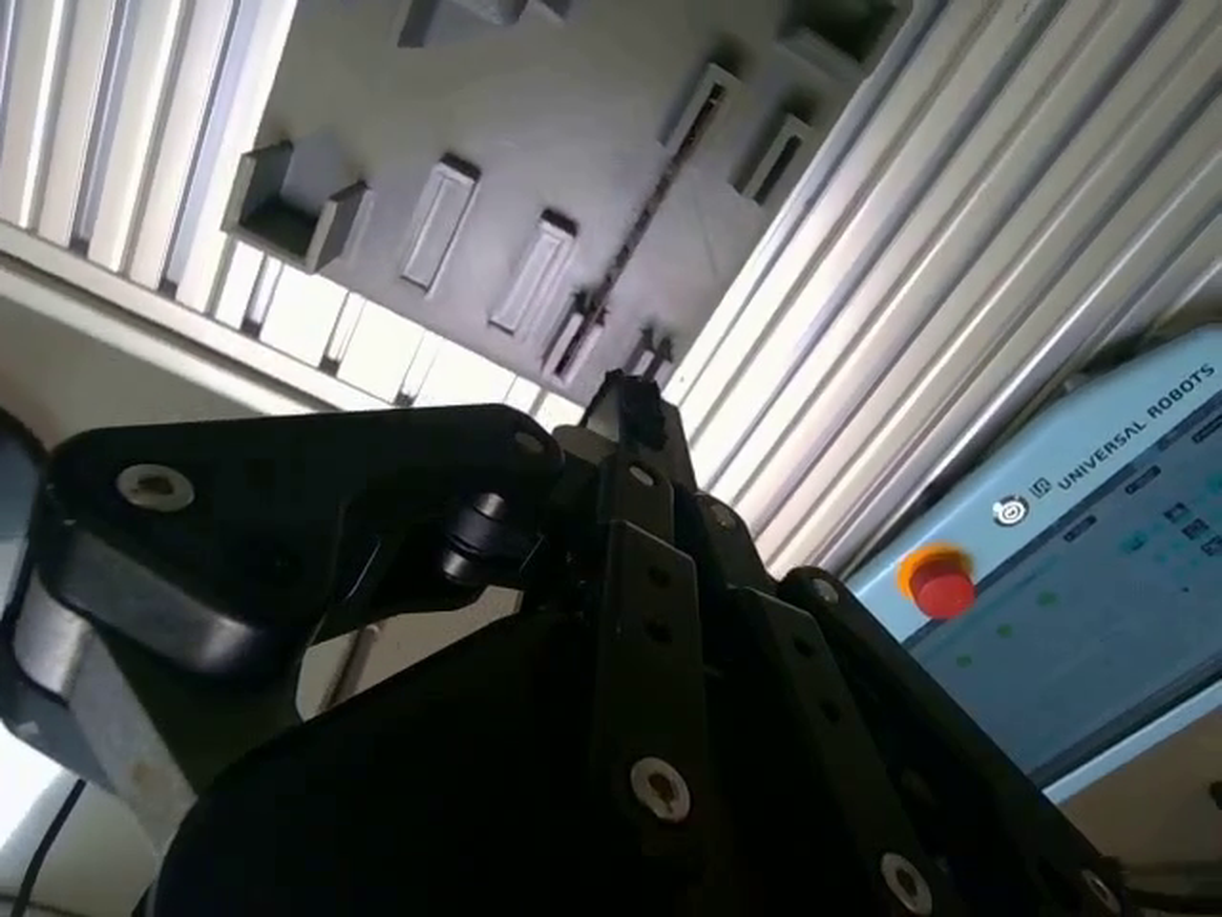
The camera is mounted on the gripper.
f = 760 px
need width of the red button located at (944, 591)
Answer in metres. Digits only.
0.027

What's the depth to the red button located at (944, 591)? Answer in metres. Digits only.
0.370

